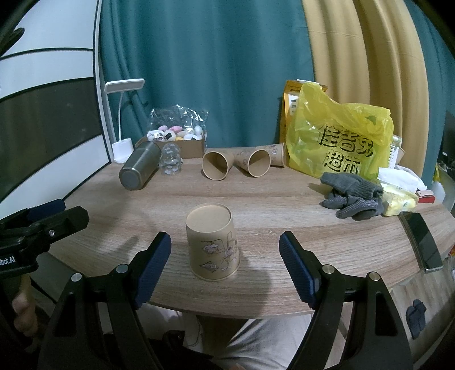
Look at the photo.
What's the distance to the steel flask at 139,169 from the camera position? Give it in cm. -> Roughly 39.0 centimetres
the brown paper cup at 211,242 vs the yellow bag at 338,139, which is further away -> The yellow bag
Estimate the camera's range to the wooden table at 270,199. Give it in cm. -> Roughly 35.0 centimetres
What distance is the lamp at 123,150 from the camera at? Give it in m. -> Roughly 0.603 metres
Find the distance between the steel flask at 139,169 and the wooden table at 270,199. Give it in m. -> Roughly 0.313 metres
